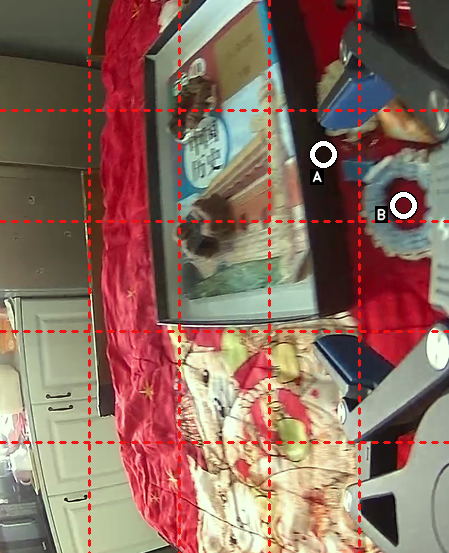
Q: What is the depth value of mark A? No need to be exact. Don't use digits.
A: Two hundred sixty-three millimetres.
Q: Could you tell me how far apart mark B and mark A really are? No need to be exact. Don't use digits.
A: Sixty-eight millimetres.
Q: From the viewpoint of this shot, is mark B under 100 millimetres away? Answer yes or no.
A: No.
